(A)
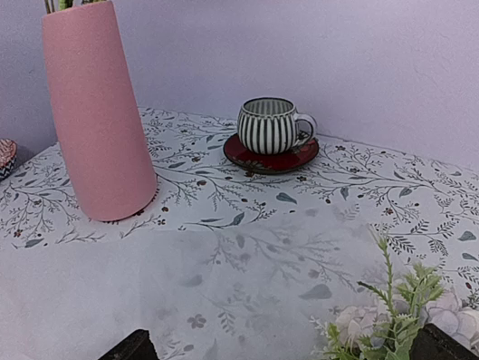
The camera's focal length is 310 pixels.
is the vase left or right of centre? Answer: left
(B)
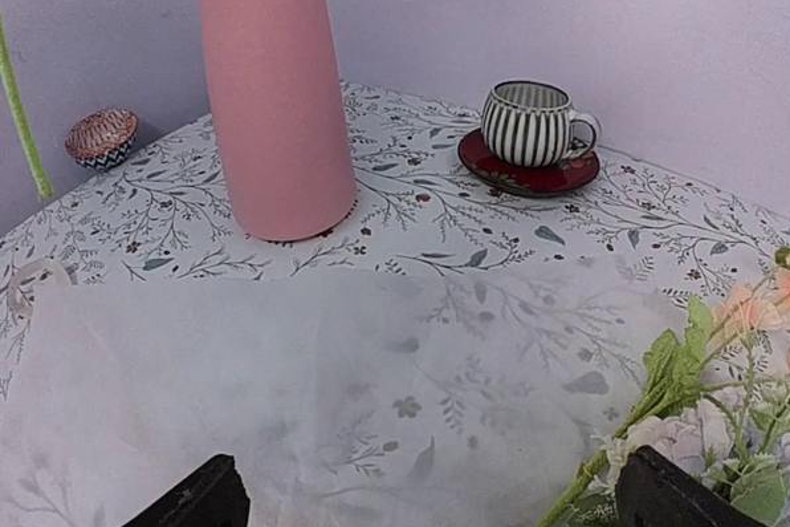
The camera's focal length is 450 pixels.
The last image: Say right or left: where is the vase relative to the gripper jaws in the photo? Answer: left
